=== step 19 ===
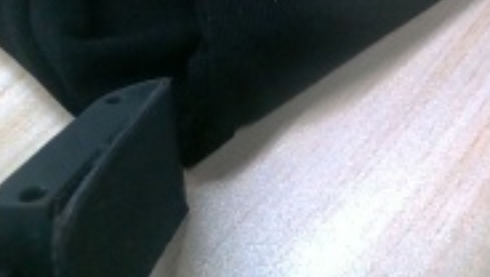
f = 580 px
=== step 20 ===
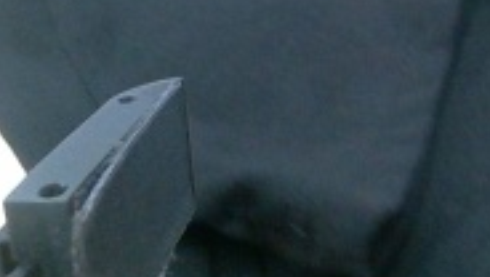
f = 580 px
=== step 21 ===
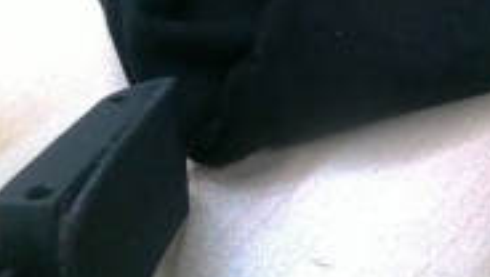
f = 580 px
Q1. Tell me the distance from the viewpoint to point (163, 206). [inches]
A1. 3.6

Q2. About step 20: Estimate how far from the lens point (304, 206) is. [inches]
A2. 5.6

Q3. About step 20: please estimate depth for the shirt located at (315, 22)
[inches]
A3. 7.4

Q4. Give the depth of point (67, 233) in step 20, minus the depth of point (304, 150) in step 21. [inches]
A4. -1.1

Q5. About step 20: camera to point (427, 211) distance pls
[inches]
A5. 5.7

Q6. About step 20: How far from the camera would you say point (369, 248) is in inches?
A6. 5.2

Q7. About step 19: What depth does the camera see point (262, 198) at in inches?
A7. 4.2

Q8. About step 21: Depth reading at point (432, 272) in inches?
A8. 3.7

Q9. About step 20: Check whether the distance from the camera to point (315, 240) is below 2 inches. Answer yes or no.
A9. No

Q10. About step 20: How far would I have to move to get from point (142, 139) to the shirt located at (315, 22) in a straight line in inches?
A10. 4.7

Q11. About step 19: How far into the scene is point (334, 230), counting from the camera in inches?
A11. 4.0

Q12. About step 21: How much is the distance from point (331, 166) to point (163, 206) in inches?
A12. 1.2

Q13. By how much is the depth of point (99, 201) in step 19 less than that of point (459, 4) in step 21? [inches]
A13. 1.1

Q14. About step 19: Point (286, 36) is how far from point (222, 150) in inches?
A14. 0.9

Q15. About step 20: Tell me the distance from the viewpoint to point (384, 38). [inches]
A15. 7.2

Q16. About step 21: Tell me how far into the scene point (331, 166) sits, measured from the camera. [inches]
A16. 4.2

